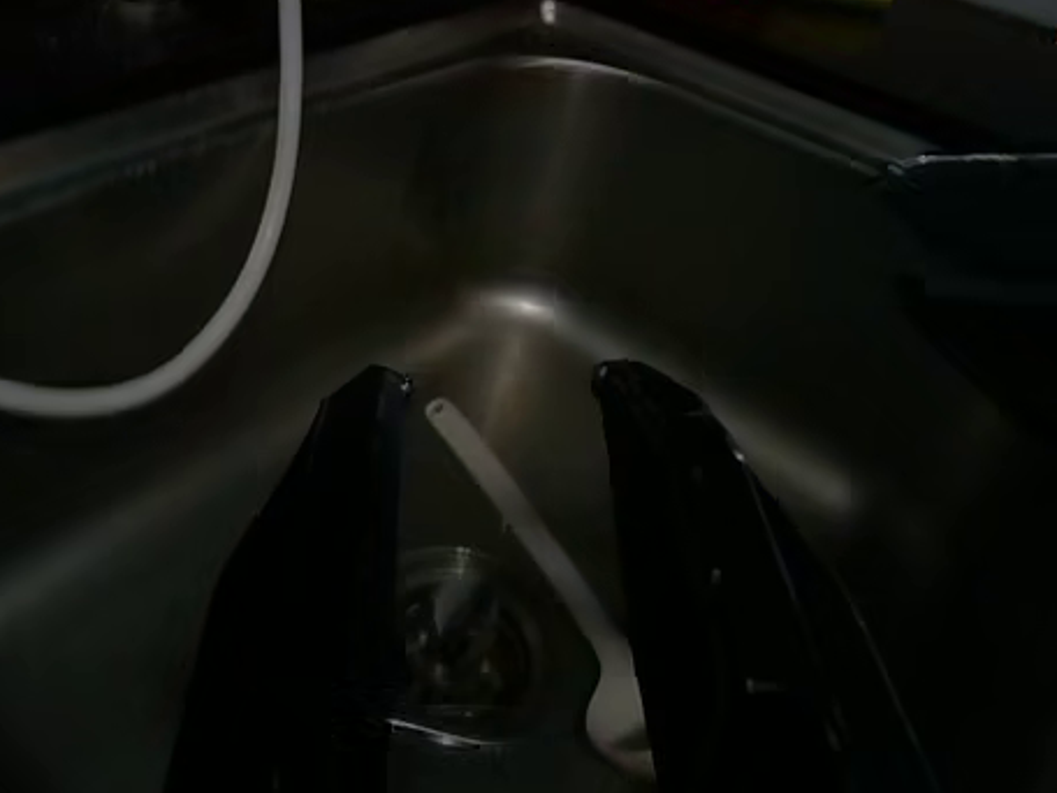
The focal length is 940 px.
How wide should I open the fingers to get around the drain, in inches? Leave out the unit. 2.7
